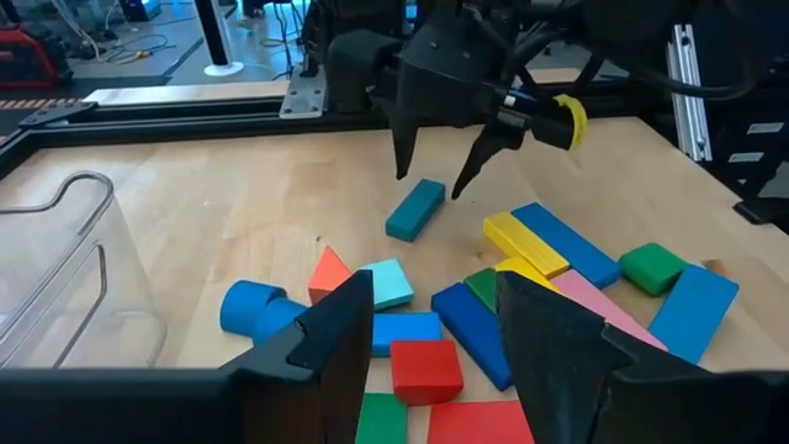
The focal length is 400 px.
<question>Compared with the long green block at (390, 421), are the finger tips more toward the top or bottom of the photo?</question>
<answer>Top</answer>
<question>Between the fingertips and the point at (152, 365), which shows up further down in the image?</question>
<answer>The point at (152, 365)</answer>
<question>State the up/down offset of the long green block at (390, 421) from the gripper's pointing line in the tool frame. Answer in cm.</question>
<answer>Down 10.7 cm</answer>
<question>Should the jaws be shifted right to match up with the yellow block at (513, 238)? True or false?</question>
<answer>True</answer>
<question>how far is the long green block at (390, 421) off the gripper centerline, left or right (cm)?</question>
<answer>Left 1.4 cm</answer>
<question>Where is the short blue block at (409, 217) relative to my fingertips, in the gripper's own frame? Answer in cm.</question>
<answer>Left 0.1 cm / down 4.9 cm / forward 21.2 cm</answer>
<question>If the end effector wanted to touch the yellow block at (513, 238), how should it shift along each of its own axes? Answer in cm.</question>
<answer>Right 7.7 cm / down 5.6 cm / forward 18.5 cm</answer>
